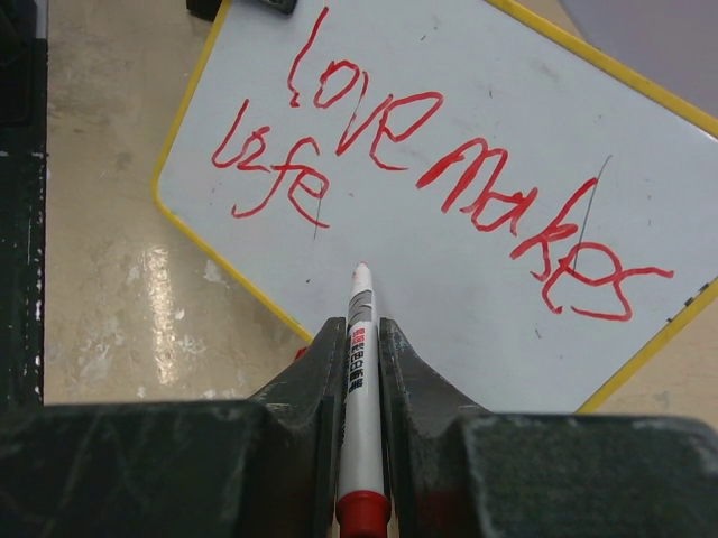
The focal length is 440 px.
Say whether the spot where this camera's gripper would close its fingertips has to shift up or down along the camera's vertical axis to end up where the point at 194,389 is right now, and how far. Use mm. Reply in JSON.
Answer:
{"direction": "down", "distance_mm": 75}

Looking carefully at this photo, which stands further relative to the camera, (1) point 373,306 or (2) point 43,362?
(2) point 43,362

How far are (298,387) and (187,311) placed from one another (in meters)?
0.331

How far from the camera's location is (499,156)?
210 millimetres

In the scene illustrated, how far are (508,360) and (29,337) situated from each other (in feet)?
1.221

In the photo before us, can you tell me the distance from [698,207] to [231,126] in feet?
0.787

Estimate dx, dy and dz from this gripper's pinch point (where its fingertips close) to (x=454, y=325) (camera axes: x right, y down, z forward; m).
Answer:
(0.045, 0.007, 0.071)

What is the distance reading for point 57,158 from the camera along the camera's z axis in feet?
1.417

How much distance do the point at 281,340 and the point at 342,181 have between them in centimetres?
19.2

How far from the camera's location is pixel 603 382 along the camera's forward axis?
0.635ft

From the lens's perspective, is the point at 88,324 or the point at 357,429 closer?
the point at 357,429

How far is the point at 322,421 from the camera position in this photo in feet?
0.243

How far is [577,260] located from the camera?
0.650 feet

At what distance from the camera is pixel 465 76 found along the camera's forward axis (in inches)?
8.41

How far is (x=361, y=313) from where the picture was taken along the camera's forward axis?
5.48 inches

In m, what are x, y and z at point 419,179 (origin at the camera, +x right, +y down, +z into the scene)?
(0.026, -0.049, 0.225)

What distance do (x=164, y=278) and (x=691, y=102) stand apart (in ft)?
2.113

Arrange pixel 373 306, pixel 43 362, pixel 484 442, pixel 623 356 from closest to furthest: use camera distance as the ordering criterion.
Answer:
pixel 484 442 < pixel 373 306 < pixel 623 356 < pixel 43 362

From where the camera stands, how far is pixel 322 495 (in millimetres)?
69

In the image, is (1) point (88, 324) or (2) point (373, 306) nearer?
(2) point (373, 306)

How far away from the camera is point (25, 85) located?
17.97 inches

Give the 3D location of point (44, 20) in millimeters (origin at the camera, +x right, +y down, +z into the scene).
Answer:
(-376, -297, 508)

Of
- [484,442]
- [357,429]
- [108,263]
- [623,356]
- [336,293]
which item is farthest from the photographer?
[108,263]

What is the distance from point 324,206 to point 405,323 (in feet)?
0.254

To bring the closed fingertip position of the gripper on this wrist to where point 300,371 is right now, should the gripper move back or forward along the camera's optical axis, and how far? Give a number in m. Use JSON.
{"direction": "back", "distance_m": 0.053}

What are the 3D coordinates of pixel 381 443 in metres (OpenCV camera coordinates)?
(0.003, 0.035, 0.093)

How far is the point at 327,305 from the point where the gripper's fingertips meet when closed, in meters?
0.101
